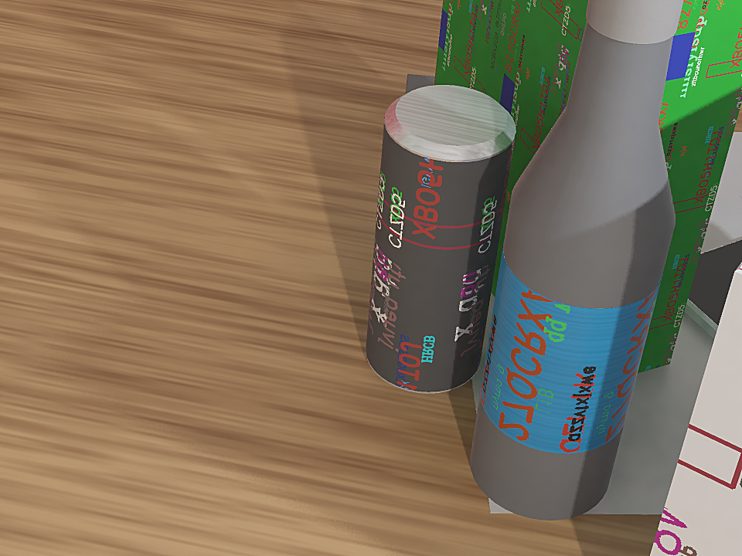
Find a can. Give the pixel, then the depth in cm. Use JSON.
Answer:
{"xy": [437, 235], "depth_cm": 55.2}

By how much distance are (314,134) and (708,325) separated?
249mm

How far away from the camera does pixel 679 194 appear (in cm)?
56.6

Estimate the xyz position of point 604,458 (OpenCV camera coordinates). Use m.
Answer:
(0.094, 0.073, 0.548)

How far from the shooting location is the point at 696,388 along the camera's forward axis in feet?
2.06

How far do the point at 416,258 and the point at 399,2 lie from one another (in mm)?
379

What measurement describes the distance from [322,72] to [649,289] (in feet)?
1.24

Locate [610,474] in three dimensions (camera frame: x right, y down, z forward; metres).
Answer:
(0.100, 0.082, 0.569)

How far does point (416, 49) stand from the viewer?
2.798ft

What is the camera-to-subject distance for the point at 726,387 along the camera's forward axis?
0.41 m

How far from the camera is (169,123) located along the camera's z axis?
2.530ft

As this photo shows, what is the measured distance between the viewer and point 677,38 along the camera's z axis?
51.1cm

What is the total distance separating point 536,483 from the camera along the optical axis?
54.8 cm

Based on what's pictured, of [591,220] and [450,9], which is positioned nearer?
[591,220]

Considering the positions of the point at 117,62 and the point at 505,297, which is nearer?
the point at 505,297

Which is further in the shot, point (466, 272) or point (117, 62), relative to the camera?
point (117, 62)

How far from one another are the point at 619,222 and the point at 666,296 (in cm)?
14.6

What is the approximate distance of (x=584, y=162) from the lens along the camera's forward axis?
18.29 inches
